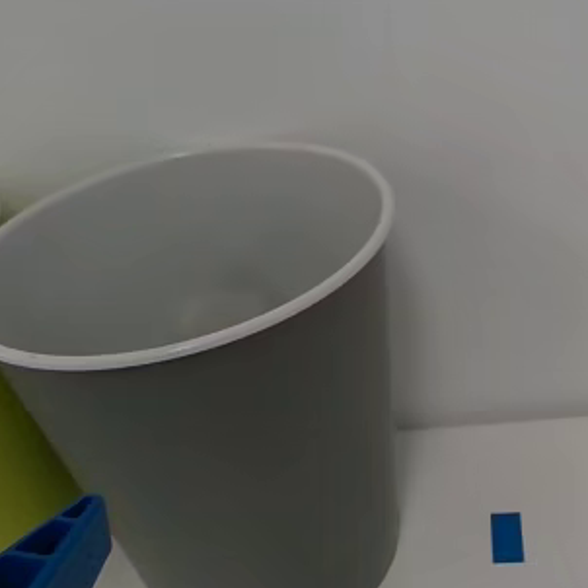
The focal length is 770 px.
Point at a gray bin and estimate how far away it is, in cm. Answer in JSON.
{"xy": [226, 367], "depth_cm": 30.0}
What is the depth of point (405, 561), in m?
0.465
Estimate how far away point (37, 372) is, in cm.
29.9
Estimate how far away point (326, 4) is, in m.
0.405
